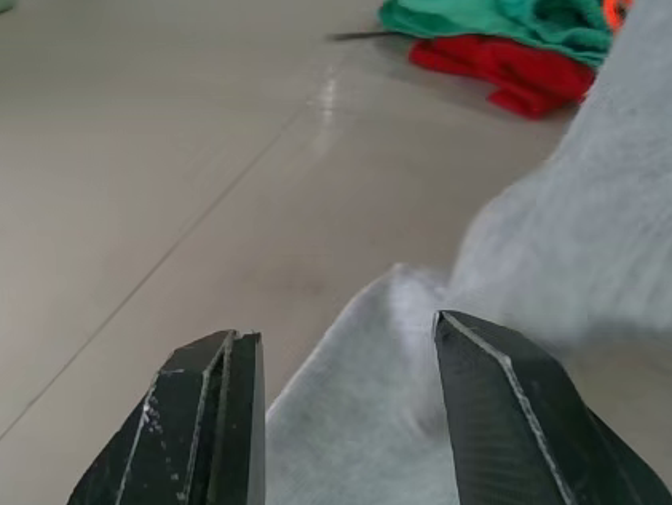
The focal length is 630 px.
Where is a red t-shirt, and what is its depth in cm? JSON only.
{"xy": [497, 72], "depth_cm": 38.9}
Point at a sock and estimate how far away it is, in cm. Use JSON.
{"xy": [361, 475], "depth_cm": 19.4}
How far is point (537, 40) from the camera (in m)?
0.38
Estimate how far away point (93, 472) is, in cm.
6.3
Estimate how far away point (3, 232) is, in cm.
30.2
